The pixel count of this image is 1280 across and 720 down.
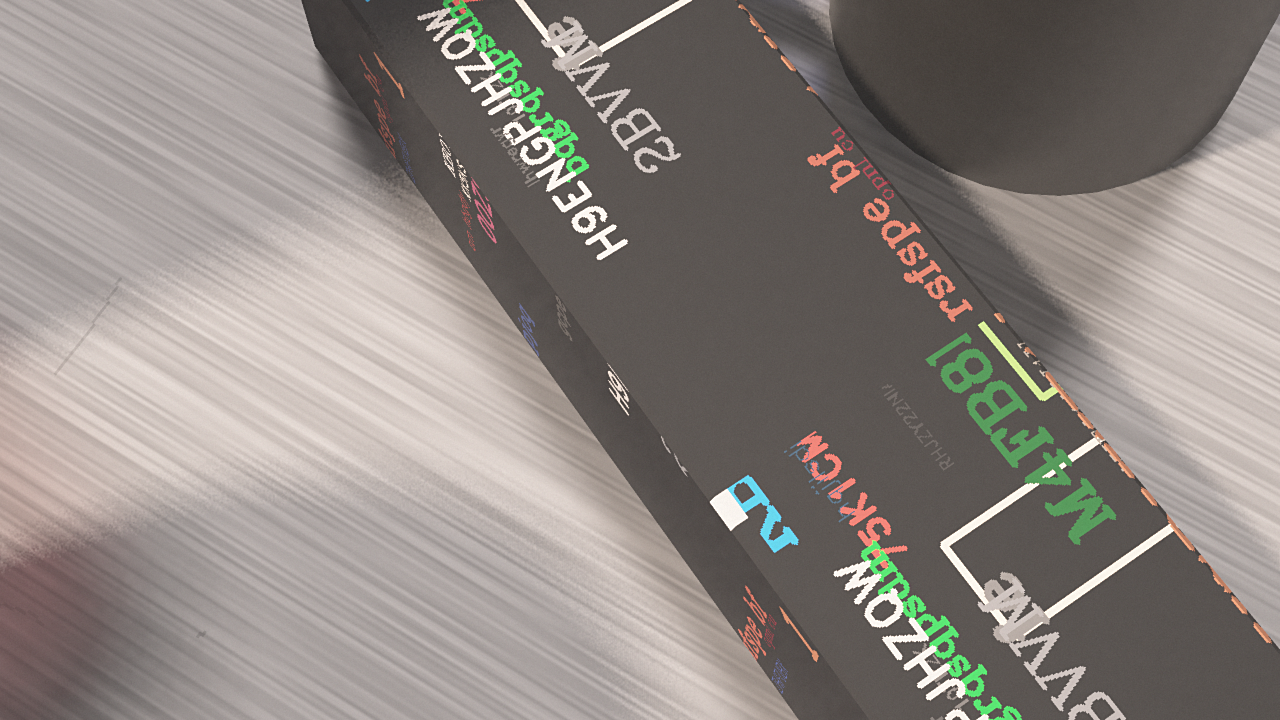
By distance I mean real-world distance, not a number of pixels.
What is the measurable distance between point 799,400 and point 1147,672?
5.2 centimetres

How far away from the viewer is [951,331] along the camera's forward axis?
0.768 ft

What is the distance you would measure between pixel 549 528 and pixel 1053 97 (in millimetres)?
92

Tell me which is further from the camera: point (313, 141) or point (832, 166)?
point (313, 141)

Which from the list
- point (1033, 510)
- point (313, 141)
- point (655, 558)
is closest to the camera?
point (1033, 510)

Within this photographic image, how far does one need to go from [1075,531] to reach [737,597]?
4.5cm

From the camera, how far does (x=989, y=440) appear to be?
0.228 meters

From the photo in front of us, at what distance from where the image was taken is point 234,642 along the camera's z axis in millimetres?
257

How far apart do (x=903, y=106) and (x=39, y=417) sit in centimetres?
13.4

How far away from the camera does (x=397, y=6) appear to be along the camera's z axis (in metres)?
0.254

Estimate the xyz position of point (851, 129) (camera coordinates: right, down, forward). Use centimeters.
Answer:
(3.3, -3.5, 28.8)

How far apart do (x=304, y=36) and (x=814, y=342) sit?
4.27 inches

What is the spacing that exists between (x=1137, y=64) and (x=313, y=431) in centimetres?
12.5

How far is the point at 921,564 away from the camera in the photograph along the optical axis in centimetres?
22.2

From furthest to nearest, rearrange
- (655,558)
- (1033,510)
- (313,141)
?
(313,141) > (655,558) > (1033,510)

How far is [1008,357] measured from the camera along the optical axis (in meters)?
0.233

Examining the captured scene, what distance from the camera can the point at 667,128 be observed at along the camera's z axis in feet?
0.807

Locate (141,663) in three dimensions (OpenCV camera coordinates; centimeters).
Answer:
(-6.8, 4.1, 25.6)

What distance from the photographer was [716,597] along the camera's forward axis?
25.5 centimetres

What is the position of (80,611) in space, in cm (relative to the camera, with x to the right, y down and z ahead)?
(-7.7, 3.5, 25.9)

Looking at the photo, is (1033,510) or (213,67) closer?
(1033,510)

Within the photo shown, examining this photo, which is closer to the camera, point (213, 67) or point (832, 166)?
point (832, 166)

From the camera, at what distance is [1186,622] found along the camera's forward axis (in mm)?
219
